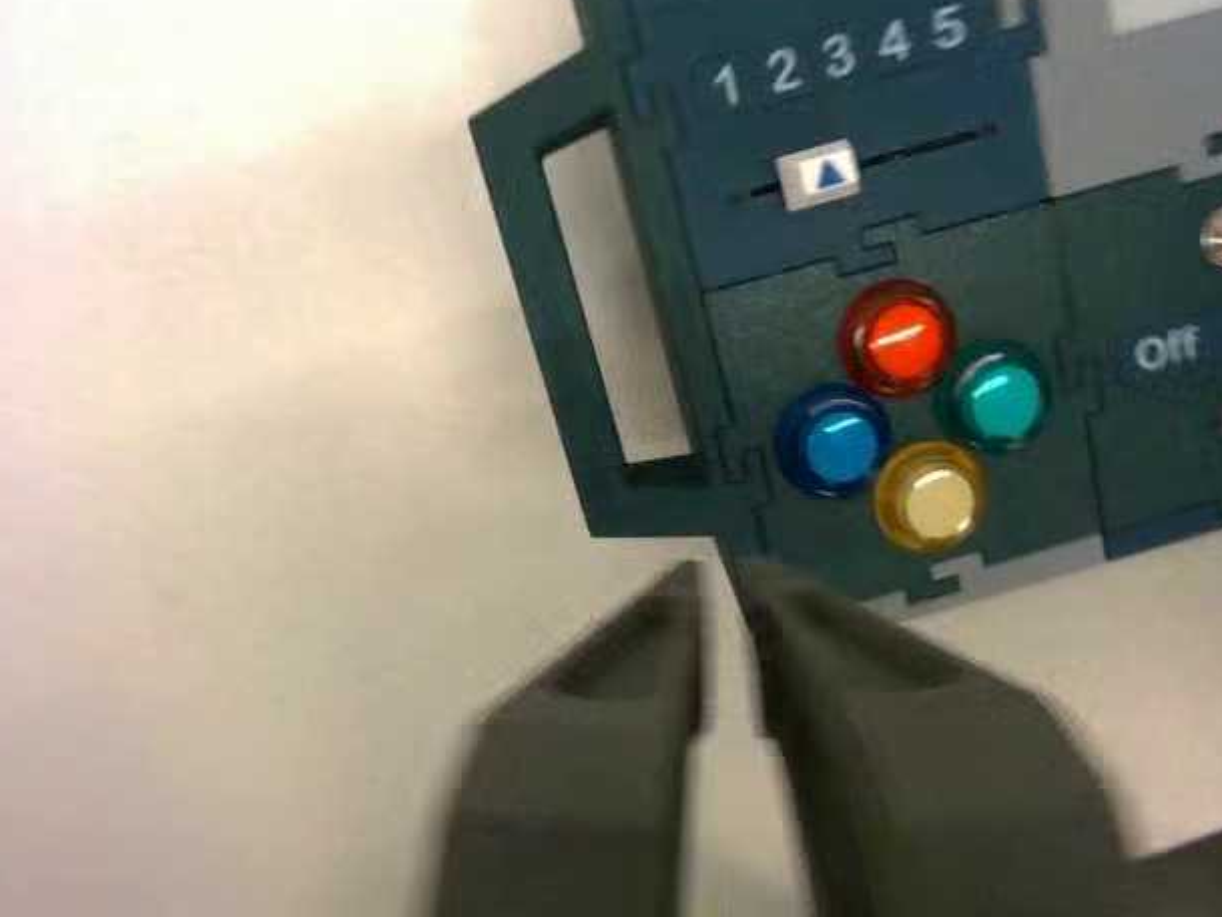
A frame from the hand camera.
To pick up the red button located at (897, 326), how wide is it across? [inches] -> ~1.2 inches.
Can you tell how far the red button located at (897, 326) is from the camera? [inches] -> ~9.3 inches.
